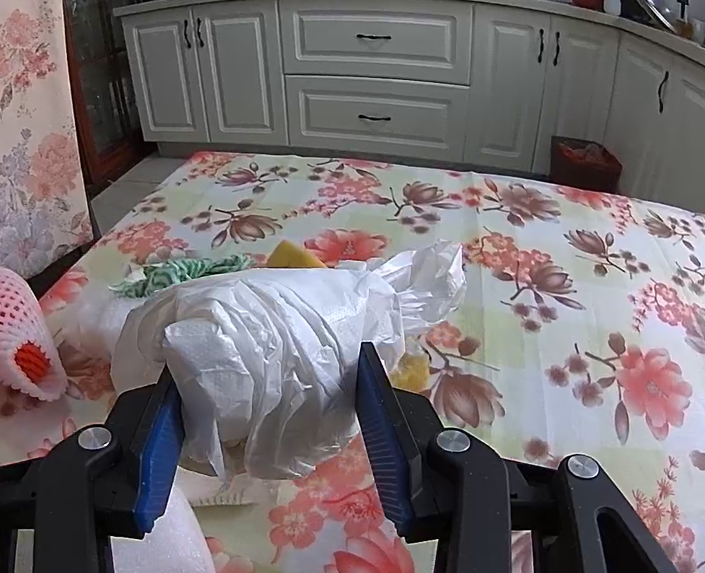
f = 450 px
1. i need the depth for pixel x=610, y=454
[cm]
about 24.4 cm
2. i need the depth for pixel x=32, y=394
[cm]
about 22.9 cm
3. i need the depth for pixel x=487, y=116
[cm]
about 158.5 cm
